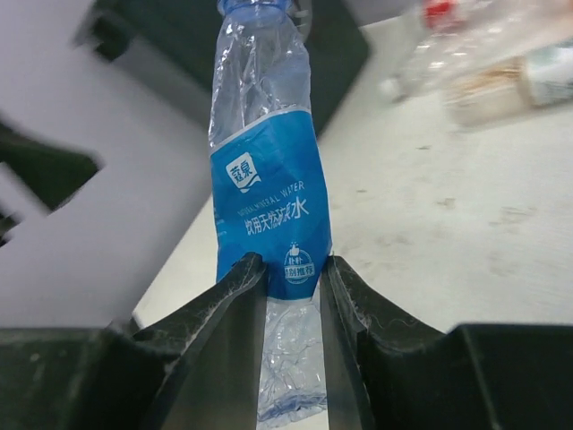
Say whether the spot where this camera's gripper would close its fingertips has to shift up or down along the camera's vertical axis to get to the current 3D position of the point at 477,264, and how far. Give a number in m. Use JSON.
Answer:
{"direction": "down", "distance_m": 0.026}

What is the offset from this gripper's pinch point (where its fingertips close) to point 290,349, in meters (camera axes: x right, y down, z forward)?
(-0.001, 0.031, -0.009)

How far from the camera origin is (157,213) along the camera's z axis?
0.791 metres

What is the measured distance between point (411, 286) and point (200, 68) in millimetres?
364

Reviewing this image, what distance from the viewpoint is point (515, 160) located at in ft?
1.201

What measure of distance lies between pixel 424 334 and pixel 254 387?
55mm

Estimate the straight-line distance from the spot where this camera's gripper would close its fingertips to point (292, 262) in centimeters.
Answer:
2.2

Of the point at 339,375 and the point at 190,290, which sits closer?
the point at 339,375

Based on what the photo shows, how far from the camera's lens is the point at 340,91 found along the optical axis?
2.074 feet

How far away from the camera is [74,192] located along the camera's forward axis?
0.285 m

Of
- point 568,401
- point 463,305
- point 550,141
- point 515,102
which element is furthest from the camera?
point 515,102

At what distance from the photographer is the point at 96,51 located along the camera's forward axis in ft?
1.968

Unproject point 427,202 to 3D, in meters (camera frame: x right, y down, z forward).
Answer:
(0.152, -0.013, 0.412)

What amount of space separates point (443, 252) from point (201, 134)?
584 millimetres

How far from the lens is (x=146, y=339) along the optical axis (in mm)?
70

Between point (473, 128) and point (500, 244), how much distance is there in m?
0.155

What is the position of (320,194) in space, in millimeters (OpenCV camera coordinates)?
(11, -7, 130)

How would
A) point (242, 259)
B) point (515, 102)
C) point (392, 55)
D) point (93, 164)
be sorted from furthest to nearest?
point (392, 55) > point (515, 102) > point (93, 164) > point (242, 259)

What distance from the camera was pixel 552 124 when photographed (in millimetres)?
358

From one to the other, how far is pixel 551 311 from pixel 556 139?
167mm

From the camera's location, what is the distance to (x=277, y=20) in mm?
160

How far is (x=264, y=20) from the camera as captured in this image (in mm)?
160

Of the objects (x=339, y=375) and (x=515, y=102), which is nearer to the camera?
(x=339, y=375)

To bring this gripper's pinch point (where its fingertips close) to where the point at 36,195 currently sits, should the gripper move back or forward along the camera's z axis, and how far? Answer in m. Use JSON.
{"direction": "forward", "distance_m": 0.138}

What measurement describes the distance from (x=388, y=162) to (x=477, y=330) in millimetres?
478

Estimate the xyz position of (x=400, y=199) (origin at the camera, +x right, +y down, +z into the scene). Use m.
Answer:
(0.131, -0.018, 0.441)

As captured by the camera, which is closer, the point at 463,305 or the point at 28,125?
the point at 463,305
